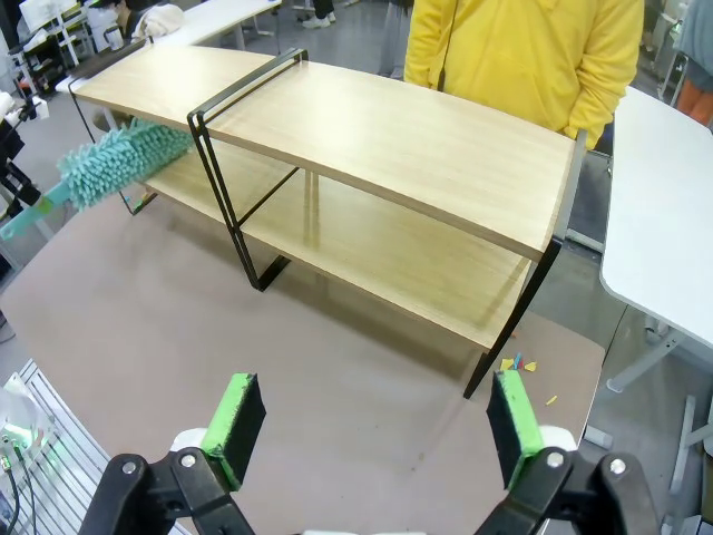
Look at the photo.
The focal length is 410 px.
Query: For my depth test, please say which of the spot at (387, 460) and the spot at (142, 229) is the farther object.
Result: The spot at (142, 229).
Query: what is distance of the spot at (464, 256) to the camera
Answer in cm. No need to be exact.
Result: About 51 cm.
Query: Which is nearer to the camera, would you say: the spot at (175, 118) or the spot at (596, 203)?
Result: The spot at (175, 118).
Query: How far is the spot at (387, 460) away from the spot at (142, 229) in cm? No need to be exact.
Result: About 66 cm.
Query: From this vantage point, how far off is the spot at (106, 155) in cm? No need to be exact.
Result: About 55 cm.
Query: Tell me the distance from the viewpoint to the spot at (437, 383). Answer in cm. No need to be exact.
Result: About 57 cm.
